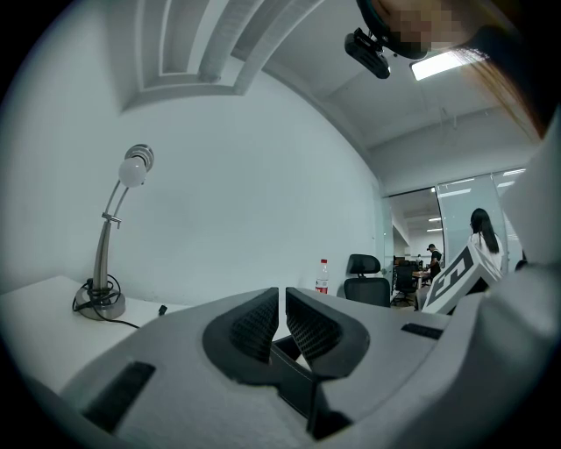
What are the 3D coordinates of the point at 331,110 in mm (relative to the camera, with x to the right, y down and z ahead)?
(797, -1791, 1638)

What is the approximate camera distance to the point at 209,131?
0.497m

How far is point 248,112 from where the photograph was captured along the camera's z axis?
631 mm

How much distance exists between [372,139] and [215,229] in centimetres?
353.5

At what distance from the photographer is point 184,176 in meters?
0.433

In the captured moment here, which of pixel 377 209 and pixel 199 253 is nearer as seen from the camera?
pixel 199 253

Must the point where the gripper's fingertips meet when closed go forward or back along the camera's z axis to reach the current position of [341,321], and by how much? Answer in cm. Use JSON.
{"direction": "back", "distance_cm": 5.7}

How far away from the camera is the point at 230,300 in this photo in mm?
74

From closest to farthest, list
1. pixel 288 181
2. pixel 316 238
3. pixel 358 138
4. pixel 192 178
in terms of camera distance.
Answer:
pixel 192 178, pixel 288 181, pixel 316 238, pixel 358 138

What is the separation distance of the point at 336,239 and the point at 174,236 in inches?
38.52

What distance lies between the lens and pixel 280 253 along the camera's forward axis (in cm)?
65.0

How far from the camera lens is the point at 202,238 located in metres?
0.453

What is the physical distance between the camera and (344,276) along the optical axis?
993 mm

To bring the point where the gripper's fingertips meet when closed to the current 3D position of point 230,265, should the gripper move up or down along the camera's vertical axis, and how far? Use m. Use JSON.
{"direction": "down", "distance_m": 0.114}

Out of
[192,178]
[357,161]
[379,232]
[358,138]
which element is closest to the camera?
[192,178]

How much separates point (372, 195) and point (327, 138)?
1098 millimetres

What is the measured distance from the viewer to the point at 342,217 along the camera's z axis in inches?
41.39

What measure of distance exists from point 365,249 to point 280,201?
1.203 m

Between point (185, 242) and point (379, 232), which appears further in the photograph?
point (379, 232)

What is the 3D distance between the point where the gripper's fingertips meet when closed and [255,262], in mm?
489

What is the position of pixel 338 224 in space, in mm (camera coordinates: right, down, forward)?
(458, 0, 1005)

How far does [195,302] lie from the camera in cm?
39.9

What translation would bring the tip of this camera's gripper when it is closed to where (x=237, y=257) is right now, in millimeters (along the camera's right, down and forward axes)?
(-191, 85, 413)

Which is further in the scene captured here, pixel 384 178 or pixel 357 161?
pixel 384 178

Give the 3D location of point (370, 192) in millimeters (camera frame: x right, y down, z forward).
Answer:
(1243, -441, 1621)

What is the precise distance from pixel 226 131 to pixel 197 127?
5.52 inches

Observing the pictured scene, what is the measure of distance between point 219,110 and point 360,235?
1.531 metres
